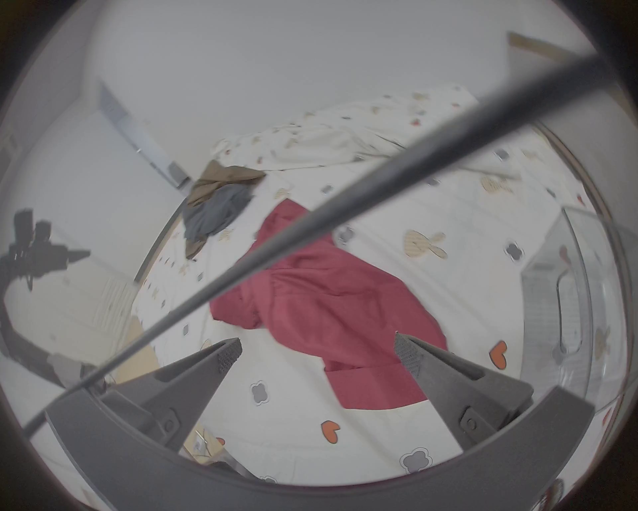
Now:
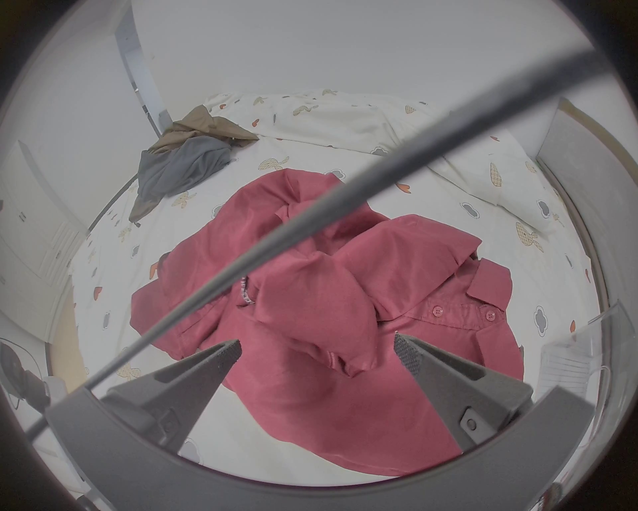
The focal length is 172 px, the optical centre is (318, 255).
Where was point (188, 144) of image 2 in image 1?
[218, 194]
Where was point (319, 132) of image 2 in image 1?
[309, 157]
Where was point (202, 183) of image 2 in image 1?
[236, 219]
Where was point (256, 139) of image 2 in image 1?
[264, 174]
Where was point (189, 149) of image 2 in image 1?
[219, 197]
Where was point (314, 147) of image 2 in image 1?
[309, 170]
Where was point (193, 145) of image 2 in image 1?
[221, 194]
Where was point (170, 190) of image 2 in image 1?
[213, 230]
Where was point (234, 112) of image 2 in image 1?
[239, 155]
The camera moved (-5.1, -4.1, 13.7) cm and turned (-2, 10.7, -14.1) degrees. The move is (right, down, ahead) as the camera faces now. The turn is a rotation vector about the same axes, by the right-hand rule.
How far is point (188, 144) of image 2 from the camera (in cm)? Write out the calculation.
Same point in image 1: (218, 194)
Lens distortion: too large to triangulate
Depth by eye ≈ 35.0 cm
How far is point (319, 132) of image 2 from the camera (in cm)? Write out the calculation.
Same point in image 1: (309, 157)
Lens distortion: too large to triangulate
Depth by eye ≈ 43.3 cm
